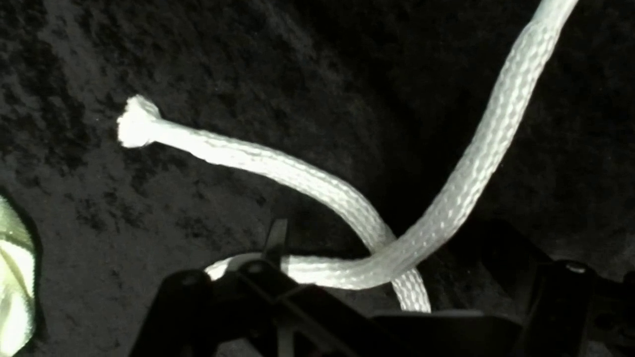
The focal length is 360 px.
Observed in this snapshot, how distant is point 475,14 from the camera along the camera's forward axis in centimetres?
14.6

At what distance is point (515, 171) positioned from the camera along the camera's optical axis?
158mm

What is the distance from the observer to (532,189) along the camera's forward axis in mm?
158

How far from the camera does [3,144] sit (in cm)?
20.2

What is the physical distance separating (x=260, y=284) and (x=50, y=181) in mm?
167

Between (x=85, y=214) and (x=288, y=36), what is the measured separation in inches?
5.96

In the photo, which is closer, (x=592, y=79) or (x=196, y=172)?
(x=592, y=79)

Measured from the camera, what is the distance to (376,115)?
0.535 ft

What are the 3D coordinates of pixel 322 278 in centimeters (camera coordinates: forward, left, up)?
(18.0, -0.2, -4.8)

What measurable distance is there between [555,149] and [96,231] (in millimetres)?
236

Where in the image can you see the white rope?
(476,168)

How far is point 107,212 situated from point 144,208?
0.92 inches

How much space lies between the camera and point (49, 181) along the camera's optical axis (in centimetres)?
20.3

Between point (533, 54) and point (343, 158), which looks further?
point (343, 158)

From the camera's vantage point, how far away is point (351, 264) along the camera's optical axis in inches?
6.93

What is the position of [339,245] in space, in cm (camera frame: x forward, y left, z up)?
(18.2, -1.0, -3.3)

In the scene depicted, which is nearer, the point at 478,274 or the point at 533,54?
the point at 533,54

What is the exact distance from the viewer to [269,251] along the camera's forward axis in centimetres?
12.8
